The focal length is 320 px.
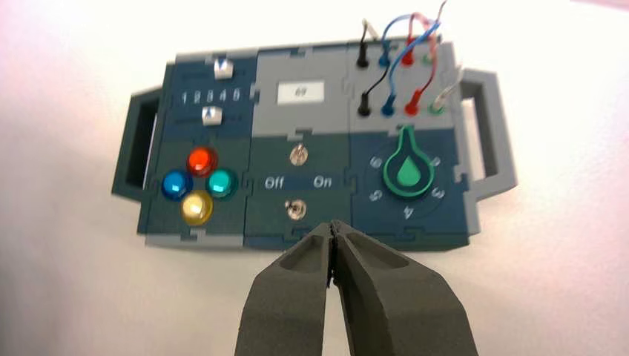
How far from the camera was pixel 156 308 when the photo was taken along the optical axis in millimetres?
368

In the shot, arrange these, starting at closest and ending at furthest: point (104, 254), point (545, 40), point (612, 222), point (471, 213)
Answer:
point (471, 213), point (612, 222), point (545, 40), point (104, 254)

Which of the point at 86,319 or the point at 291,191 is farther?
the point at 86,319

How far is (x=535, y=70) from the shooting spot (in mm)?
343

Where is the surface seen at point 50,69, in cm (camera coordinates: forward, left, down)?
(46.4, 38.4, -16.4)

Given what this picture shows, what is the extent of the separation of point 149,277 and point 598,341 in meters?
0.465

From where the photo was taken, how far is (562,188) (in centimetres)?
31.5

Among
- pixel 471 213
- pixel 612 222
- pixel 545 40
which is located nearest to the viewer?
pixel 471 213

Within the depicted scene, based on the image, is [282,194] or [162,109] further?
[162,109]

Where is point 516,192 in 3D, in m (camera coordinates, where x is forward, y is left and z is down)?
(0.322, -0.213, 0.013)

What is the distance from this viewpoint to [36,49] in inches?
18.48

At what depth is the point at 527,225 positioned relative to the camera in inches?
12.38

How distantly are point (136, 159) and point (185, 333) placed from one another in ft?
0.663

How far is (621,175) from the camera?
309 mm

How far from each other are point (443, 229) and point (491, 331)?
12.2 cm

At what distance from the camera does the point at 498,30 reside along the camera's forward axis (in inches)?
14.22

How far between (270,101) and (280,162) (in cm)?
6.8

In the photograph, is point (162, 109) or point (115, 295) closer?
point (162, 109)

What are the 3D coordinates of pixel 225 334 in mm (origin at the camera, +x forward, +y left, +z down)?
(348, 93, 172)

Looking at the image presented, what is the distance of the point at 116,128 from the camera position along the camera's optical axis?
43.6 centimetres

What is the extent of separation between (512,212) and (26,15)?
2.359 feet

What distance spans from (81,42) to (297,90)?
36.5 centimetres

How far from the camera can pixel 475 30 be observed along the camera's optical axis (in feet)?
1.198
